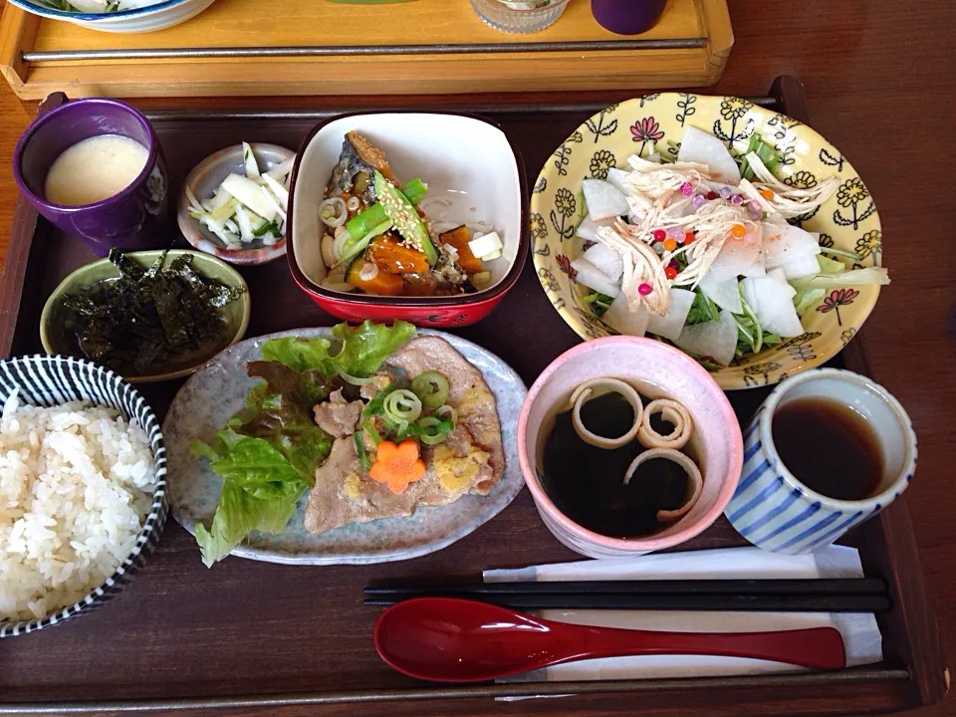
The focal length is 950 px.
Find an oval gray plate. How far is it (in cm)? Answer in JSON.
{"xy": [351, 538], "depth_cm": 43.7}
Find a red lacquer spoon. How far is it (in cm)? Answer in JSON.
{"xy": [550, 641], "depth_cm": 41.3}
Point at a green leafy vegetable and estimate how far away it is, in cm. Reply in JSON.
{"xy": [284, 430], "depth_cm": 44.0}
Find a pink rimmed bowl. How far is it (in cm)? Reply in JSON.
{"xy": [651, 382], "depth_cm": 42.4}
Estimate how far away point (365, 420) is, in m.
0.450
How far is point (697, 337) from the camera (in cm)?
46.9
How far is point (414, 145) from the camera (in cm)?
49.9
